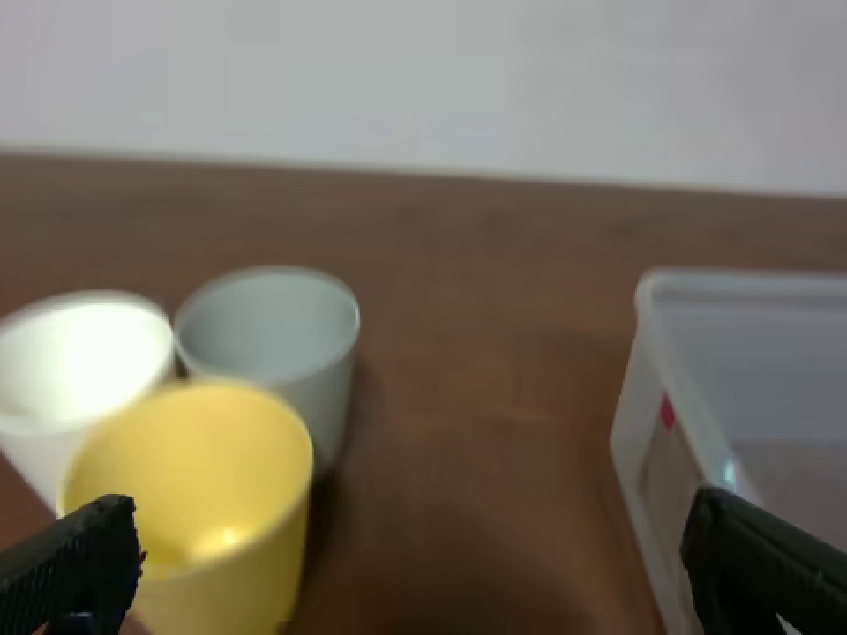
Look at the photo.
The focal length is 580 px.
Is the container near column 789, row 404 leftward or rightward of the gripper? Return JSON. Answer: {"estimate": "right"}
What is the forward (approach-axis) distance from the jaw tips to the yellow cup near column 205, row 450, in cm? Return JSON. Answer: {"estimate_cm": 10.7}
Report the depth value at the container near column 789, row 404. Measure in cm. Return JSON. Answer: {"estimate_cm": 30.0}
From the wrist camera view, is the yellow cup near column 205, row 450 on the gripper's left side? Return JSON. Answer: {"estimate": true}
